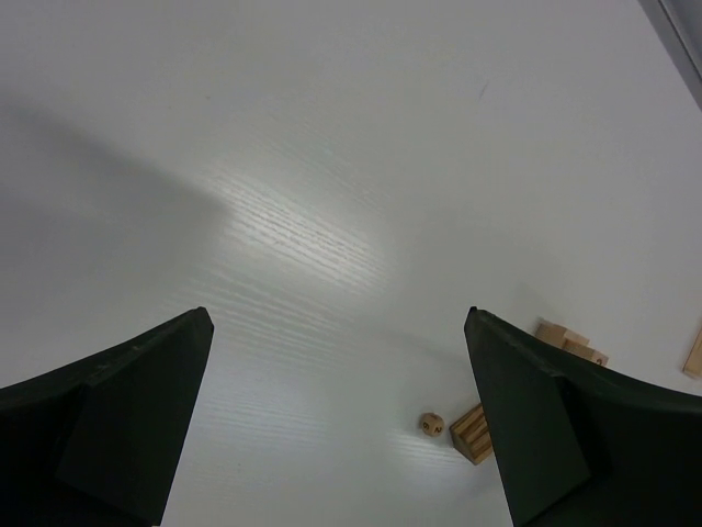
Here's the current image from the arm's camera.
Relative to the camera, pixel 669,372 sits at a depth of 634 mm.
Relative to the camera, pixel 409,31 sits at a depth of 294 mm.
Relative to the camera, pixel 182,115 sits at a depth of 236 mm.
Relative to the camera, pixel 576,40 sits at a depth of 379 mm.
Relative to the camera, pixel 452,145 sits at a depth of 335 mm.
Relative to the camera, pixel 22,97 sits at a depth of 200 mm.
